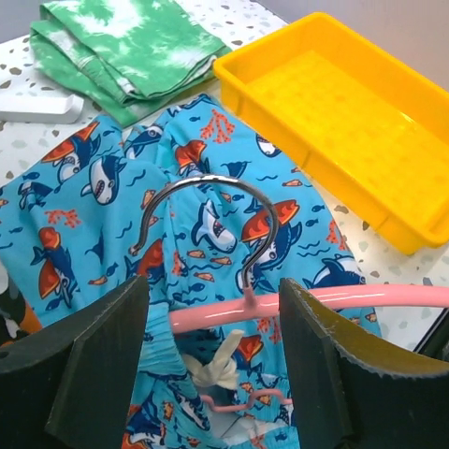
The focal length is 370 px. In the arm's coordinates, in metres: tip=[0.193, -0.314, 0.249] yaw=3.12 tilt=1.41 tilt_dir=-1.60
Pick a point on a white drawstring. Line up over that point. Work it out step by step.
White drawstring: at (220, 373)
Going straight down, the gripper lands at: (209, 314)
Gap right in the image ≈ 0.014 m
Gap up in the image ≈ -0.004 m
Image right, in the arm's axes = (cos(yaw), sin(yaw)) = (cos(3.12), sin(3.12)) = (-1.000, 0.022)
Image up, in the arm's axes = (-sin(yaw), cos(yaw)) = (-0.022, -1.000)
Move = gap right * image right + gap up * image up = 0.014 * (-1.000, 0.022) + (-0.004) * (-0.022, -1.000) = (-0.014, 0.004) m
Target = tip + move = (0.193, -0.314) + (-0.014, 0.004) = (0.179, -0.310) m
Distance to move = sqrt((-0.014)^2 + 0.004^2) = 0.015 m
Lined up to begin with (within 0.02 m)? 0.015 < 0.02, so yes
